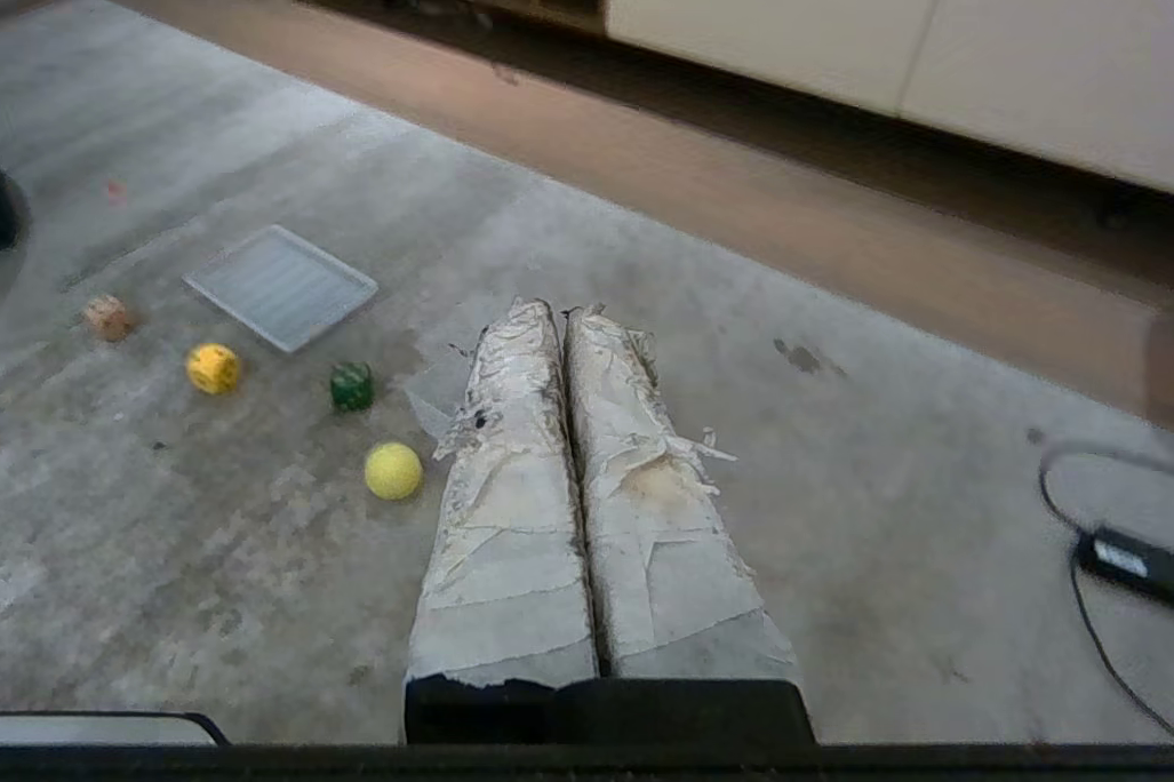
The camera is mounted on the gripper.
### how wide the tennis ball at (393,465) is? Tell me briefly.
Around 6.5cm, I'd say.

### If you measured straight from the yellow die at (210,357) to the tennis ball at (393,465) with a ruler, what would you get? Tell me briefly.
Straight line: 32.0cm.

